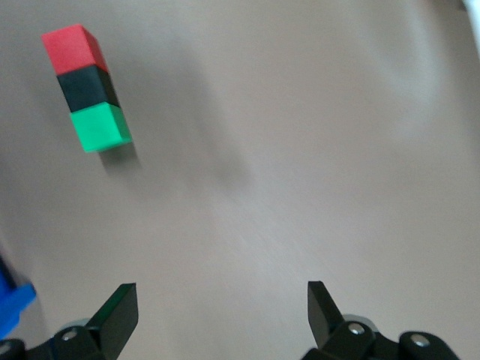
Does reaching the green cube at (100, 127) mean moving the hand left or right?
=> left
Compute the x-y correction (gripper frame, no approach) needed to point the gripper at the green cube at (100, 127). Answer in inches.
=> left: 4.3 and up: 3.8
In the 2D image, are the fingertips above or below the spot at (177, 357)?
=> above
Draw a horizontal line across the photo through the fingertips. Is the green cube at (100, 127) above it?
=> yes
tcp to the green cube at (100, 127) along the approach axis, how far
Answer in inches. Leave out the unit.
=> 3.8
